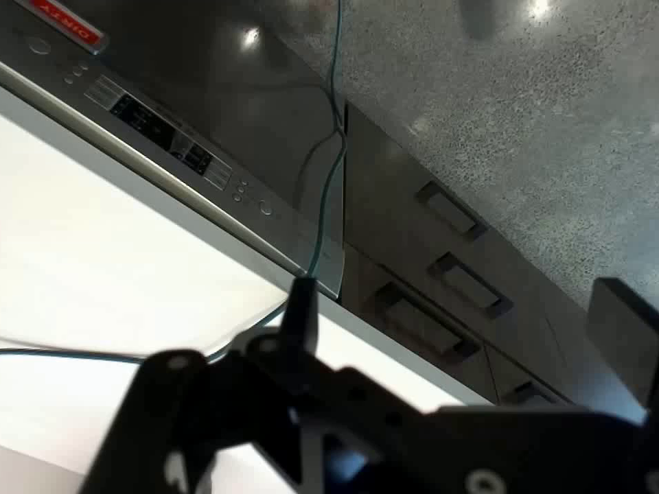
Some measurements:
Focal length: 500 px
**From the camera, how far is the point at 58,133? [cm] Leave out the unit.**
52.7

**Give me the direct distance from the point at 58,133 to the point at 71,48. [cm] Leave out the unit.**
12.3

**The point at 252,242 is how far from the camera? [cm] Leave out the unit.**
62.8

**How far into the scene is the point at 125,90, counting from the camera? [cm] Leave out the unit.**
60.2

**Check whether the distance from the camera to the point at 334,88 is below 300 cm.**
yes

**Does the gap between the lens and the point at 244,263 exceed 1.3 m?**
no

